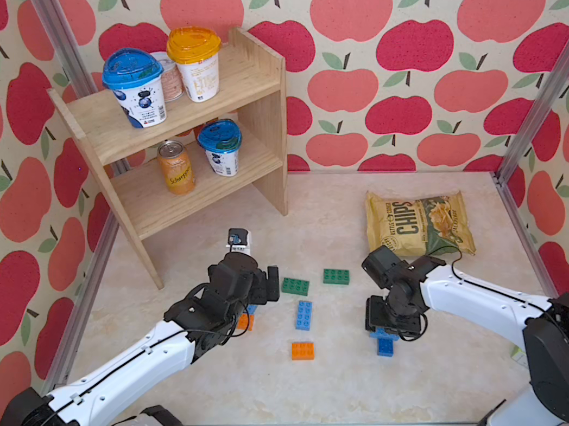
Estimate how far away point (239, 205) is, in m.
1.160
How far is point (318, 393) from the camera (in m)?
0.834
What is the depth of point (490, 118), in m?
1.119
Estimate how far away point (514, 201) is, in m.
1.227
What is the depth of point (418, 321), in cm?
80.0
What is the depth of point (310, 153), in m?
1.221
